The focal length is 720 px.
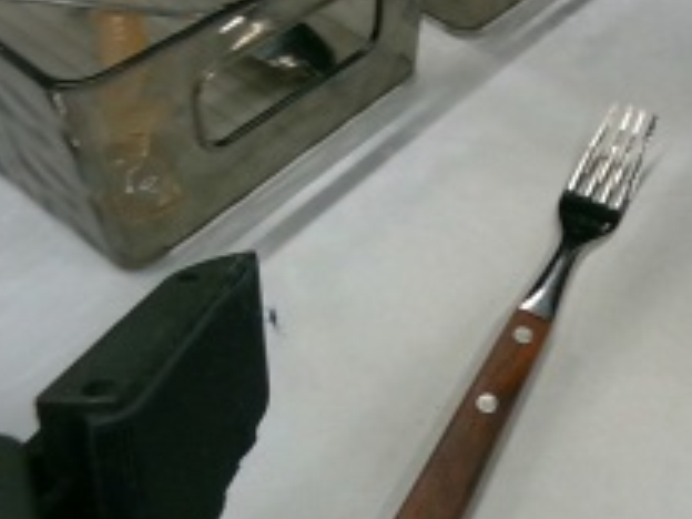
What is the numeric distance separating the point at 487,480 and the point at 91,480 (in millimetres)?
152

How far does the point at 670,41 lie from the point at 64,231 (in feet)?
0.91

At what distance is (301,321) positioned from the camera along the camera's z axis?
234mm

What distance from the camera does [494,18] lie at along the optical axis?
334 millimetres

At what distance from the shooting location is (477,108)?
298 mm

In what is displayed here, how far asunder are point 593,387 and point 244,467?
106mm

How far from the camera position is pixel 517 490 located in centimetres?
19.8

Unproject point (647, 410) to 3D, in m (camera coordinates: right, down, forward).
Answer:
(0.093, 0.047, 0.212)

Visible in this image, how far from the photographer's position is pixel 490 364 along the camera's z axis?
213mm

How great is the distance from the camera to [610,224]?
255mm

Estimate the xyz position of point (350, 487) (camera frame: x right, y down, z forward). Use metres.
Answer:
(0.002, 0.062, 0.201)

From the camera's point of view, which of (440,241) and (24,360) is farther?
(440,241)

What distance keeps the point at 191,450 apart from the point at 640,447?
0.543ft

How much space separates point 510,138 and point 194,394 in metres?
0.23

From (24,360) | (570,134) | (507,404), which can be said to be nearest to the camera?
(507,404)

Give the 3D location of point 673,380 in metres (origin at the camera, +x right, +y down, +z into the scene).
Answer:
(0.105, 0.039, 0.218)

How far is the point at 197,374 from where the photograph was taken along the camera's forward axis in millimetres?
81

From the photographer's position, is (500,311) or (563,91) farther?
(563,91)

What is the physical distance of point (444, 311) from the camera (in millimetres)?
236

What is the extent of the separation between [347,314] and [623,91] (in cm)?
17.0

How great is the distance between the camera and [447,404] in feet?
0.70

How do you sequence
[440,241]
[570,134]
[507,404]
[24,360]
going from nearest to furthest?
[507,404] < [24,360] < [440,241] < [570,134]

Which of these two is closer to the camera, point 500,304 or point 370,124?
point 500,304
